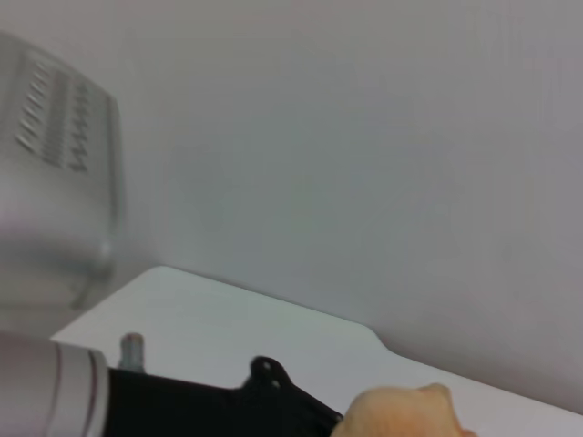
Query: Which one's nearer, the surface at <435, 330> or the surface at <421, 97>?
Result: Should be the surface at <421, 97>.
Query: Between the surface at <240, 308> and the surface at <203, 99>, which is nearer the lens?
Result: That would be the surface at <203, 99>.
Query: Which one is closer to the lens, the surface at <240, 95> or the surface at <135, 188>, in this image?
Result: Closer: the surface at <240, 95>
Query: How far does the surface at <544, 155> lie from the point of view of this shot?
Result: Around 38.8 cm.
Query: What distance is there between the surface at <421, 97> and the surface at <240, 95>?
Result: ~17.9 cm
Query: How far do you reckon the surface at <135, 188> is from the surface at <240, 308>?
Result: Straight line: 20.3 cm.
